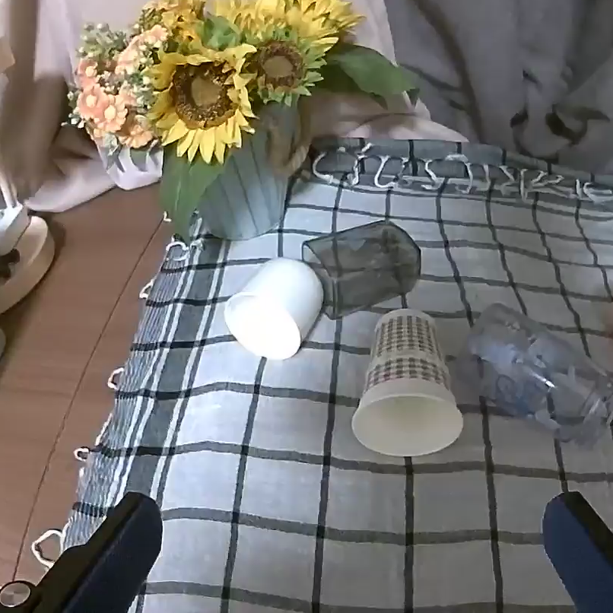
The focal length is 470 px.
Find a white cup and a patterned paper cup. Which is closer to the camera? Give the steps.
White cup: at (274, 308), depth ~ 35.6 cm
Patterned paper cup: at (408, 380), depth ~ 30.2 cm
Depths: 30.2 < 35.6
Answer: patterned paper cup
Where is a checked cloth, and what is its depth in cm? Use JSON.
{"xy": [358, 570], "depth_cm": 28.9}
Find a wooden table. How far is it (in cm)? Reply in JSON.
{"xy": [1, 441], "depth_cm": 34.0}
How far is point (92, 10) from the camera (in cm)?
35.2
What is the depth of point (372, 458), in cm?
34.1
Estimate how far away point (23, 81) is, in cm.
44.2
